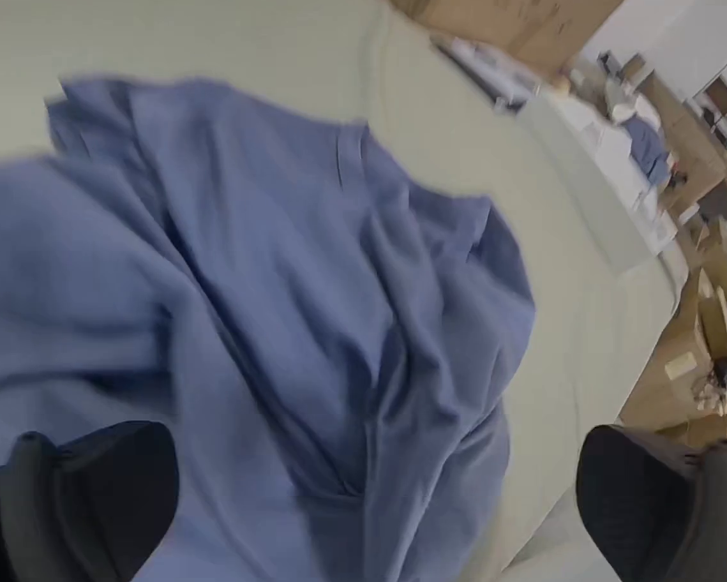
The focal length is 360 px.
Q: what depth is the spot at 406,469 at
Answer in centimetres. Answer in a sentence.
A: The spot at 406,469 has a depth from the camera of 16.2 cm.
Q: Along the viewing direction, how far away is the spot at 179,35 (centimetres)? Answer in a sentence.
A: The range from the camera to the spot at 179,35 is 25.6 cm.
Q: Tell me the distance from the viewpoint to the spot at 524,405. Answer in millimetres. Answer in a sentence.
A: Along the camera's viewing axis, the spot at 524,405 is 250 mm out.
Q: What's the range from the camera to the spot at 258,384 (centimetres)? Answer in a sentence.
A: Along the camera's viewing axis, the spot at 258,384 is 17.0 cm out.
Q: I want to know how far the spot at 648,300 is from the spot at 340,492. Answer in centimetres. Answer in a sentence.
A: The Euclidean distance from the spot at 648,300 to the spot at 340,492 measures 50.4 cm.
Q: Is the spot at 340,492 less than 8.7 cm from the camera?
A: no
